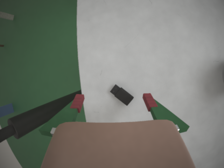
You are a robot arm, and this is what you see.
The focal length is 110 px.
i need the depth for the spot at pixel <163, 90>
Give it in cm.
14.6

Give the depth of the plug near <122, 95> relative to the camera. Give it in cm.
15.3

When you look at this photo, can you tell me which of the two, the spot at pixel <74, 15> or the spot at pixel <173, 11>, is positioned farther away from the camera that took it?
spot at pixel <74, 15>

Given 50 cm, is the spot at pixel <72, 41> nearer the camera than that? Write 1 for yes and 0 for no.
0

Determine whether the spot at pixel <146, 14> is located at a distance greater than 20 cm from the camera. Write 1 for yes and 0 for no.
0

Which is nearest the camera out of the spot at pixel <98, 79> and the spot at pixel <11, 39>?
spot at pixel <98, 79>

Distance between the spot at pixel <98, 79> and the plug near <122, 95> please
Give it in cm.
4.5

